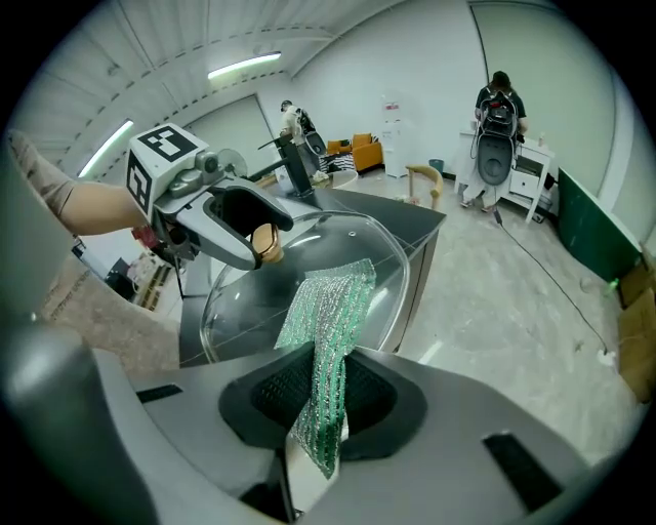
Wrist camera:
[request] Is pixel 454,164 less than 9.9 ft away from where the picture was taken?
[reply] yes
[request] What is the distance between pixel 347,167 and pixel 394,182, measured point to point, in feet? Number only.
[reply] 3.2
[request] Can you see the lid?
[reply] yes
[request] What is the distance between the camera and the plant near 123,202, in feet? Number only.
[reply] can't see any plant
